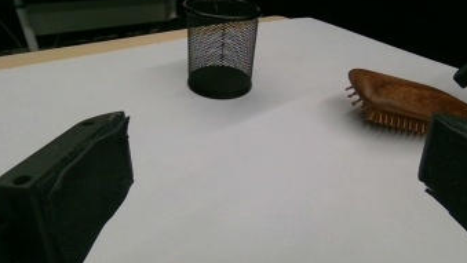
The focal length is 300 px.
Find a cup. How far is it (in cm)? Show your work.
Pixel: (221, 47)
Edges: (187, 47), (253, 47)
Size in pixels = 253 - 187 = 66 px
Actual size ~ 7.6 cm
Distance = focal length * actual size / size in pixels = 300 * 7.6 / 66 = 34.5 cm
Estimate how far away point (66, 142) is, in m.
0.070
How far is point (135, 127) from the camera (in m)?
0.300
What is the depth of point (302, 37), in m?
0.587
